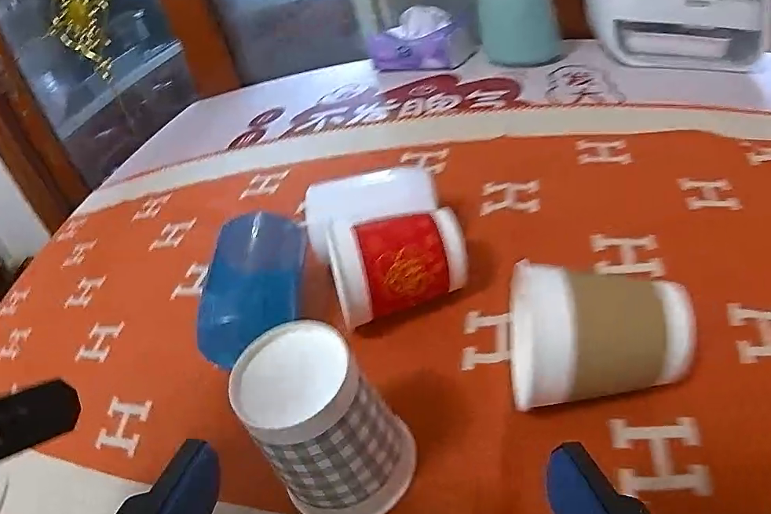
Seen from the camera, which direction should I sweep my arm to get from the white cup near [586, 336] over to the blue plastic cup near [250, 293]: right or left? left
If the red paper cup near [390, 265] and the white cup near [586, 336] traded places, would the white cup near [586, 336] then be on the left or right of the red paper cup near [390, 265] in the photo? left
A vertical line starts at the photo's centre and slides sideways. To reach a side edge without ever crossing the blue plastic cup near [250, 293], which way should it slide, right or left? right
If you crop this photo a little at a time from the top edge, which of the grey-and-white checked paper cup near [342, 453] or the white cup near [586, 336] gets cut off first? the white cup
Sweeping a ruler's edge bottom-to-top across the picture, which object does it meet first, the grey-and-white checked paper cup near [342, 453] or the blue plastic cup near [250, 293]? the grey-and-white checked paper cup
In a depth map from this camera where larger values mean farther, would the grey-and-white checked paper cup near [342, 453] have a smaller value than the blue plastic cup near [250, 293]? yes
